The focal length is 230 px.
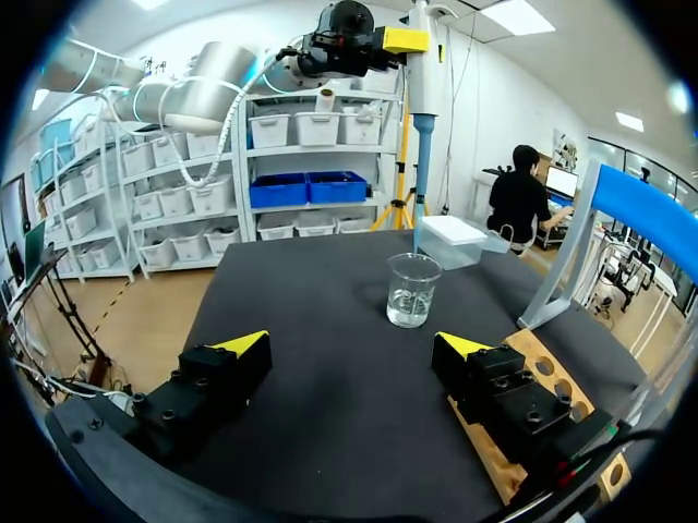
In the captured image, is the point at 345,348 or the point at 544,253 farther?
the point at 544,253

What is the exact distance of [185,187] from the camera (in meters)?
1.326

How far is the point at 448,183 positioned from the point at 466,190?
31.1 centimetres

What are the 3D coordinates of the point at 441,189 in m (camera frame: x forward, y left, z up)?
(2.374, -0.978, 0.732)

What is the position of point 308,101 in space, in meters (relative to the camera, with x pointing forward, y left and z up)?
(1.576, 0.376, 1.262)

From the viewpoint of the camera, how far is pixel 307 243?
1.680ft

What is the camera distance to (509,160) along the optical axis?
95.19 inches

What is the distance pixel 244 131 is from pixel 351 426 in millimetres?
1673

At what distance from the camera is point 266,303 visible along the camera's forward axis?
0.323m

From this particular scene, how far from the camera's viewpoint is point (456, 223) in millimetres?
467

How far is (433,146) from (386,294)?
2287mm

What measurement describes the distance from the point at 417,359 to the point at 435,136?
7.968ft

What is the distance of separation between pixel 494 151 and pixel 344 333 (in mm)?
3073

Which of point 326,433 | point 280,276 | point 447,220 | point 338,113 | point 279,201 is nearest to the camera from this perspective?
point 326,433

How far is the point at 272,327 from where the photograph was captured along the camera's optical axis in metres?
0.281

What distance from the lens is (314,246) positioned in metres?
0.496

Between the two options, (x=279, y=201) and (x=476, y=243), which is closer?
(x=476, y=243)

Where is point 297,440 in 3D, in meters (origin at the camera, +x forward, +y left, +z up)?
(0.151, 0.050, -0.167)

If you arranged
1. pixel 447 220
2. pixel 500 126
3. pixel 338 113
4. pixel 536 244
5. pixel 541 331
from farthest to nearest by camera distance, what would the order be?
pixel 536 244, pixel 500 126, pixel 338 113, pixel 447 220, pixel 541 331

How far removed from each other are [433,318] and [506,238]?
1519 mm

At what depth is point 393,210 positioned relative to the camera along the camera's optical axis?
1.739 m

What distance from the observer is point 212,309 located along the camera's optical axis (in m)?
0.296

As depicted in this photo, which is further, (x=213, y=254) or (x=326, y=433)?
(x=213, y=254)
